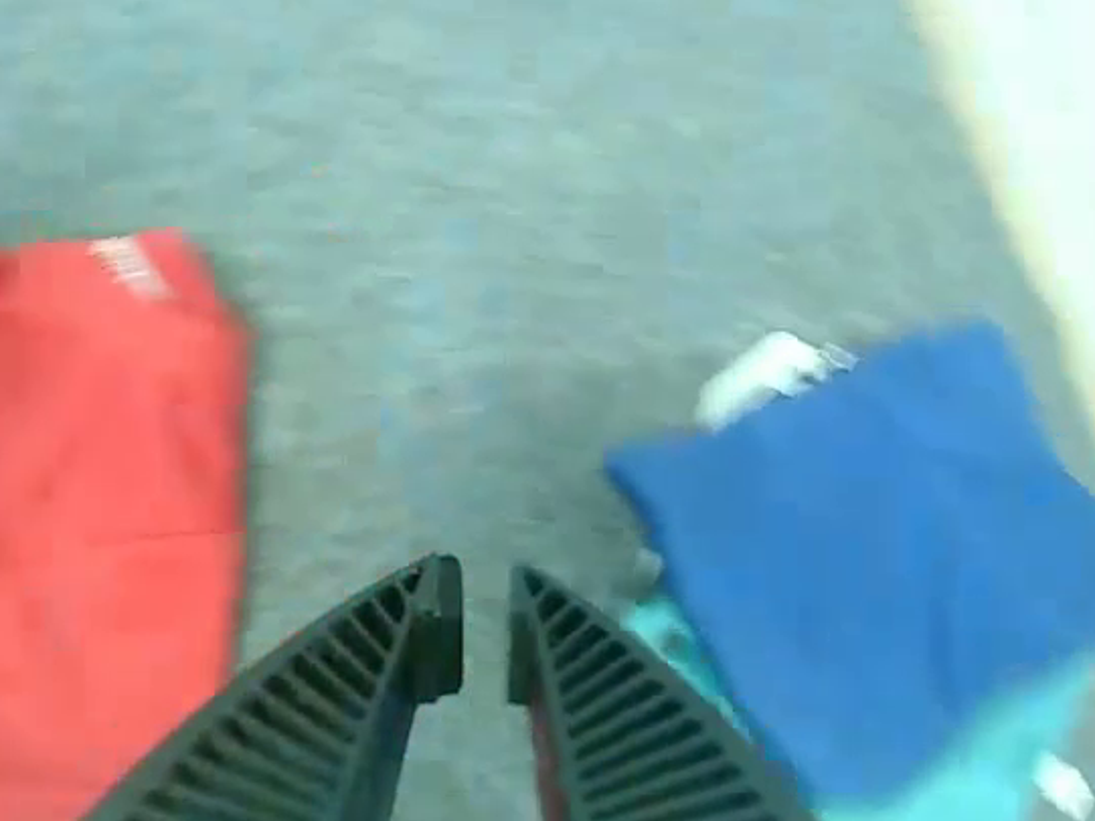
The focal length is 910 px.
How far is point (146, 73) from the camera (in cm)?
37.6
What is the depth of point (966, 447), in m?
0.346
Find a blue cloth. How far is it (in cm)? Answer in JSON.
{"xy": [881, 546], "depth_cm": 32.7}
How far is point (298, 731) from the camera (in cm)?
9.5
